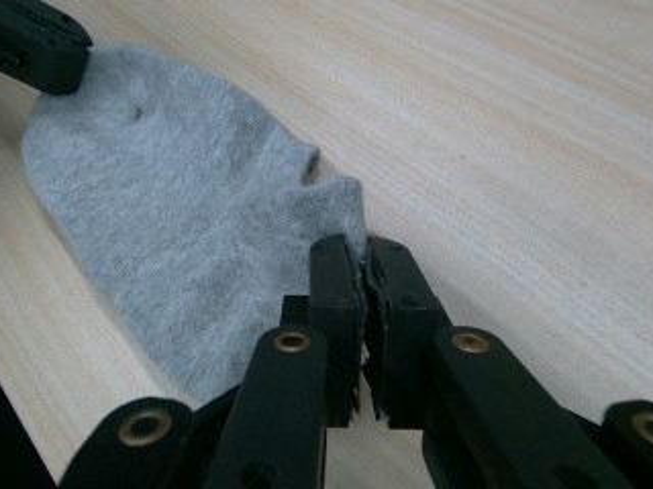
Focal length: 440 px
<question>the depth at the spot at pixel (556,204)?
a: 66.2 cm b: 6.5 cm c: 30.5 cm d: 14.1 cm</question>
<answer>d</answer>
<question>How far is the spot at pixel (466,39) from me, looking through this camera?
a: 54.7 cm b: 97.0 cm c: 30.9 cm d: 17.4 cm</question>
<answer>d</answer>
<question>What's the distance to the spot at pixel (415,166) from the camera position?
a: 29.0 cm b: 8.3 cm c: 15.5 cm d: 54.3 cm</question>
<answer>c</answer>
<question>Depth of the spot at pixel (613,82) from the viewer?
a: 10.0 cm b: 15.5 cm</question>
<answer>b</answer>
